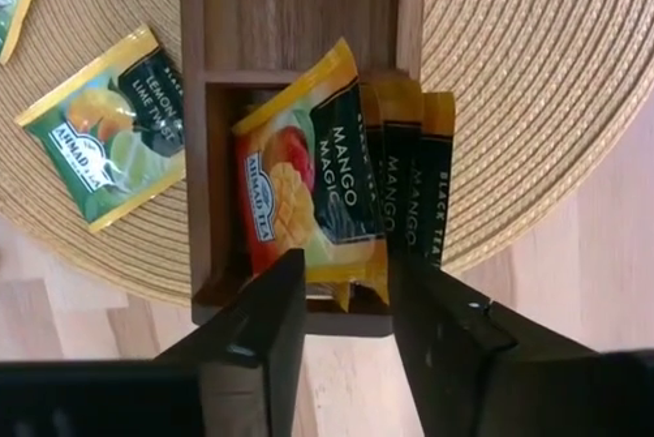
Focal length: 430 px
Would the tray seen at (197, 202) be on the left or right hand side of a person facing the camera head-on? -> Right
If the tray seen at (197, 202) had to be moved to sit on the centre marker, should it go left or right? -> Right
